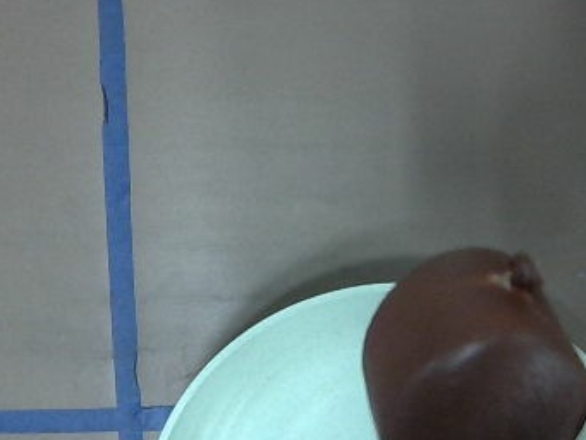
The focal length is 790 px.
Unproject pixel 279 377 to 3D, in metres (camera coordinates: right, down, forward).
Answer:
(-0.005, 0.063, 0.326)

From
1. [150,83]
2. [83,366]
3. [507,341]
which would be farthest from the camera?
[83,366]

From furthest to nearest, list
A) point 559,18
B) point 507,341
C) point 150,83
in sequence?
point 150,83 > point 559,18 > point 507,341

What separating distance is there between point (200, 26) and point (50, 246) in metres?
0.108

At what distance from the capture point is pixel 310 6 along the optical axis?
30.6 cm

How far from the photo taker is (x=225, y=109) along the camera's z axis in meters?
0.317

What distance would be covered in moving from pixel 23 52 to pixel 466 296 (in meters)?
0.246

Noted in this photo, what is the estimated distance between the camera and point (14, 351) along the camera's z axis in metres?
0.346

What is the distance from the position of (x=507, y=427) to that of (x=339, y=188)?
19.9 centimetres

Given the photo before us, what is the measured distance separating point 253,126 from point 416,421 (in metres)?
0.207

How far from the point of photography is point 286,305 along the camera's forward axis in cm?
32.6

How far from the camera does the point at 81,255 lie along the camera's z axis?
13.20 inches

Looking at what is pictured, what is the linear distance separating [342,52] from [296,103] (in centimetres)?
2.7

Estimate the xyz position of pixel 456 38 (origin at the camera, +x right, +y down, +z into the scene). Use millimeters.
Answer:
(63, -70, 300)

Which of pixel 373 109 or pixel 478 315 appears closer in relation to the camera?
pixel 478 315

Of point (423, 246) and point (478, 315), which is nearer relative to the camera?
point (478, 315)

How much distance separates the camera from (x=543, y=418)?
0.123m

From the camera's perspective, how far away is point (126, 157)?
0.326m

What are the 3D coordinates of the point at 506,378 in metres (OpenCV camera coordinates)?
(0.033, 0.025, 0.122)

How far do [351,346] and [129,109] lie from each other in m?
0.129

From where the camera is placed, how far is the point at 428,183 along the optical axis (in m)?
0.310

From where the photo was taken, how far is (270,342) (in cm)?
31.3

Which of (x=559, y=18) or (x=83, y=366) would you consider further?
(x=83, y=366)
